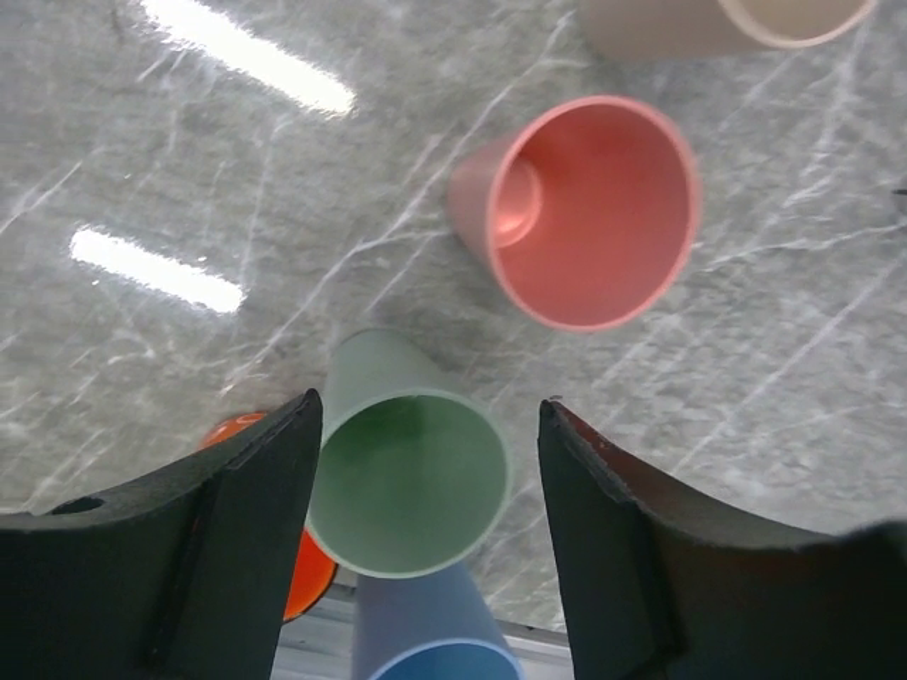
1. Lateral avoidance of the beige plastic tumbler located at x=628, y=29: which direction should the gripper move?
left
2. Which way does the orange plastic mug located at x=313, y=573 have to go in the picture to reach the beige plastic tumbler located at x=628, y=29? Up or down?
up
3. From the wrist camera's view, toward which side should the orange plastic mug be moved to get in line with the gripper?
right
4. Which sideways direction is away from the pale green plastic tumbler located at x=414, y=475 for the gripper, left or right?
right
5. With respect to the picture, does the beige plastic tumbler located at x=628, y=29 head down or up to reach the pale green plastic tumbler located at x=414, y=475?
down
